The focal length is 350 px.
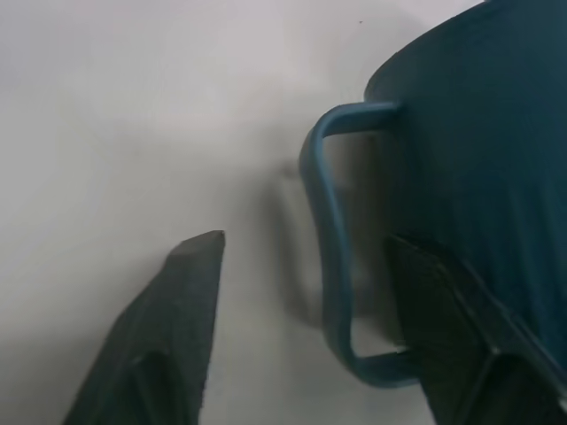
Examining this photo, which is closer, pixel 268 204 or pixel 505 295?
pixel 505 295

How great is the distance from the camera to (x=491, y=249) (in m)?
0.073

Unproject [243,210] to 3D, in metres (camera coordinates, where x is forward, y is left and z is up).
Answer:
(0.118, 0.013, 0.001)

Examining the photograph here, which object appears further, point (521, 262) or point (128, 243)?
point (128, 243)

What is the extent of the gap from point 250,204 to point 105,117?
0.054 meters

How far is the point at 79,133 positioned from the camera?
10.6cm

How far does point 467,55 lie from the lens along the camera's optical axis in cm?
8.3

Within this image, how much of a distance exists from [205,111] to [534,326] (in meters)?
0.109

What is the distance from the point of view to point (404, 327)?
0.288 ft

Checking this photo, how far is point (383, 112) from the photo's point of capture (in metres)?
0.100

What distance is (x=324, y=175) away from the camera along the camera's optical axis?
0.088 meters

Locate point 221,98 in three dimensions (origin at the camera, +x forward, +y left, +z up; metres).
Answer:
(0.122, 0.022, 0.041)

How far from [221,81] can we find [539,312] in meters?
0.113

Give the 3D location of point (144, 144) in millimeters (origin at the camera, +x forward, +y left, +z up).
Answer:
(111, 44, 22)

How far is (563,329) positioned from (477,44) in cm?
6.5

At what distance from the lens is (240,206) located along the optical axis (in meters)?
0.118

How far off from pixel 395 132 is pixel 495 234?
4.3cm

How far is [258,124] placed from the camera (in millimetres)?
124

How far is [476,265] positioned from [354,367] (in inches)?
1.48

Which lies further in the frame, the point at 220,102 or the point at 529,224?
the point at 220,102

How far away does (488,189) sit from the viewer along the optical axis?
75mm
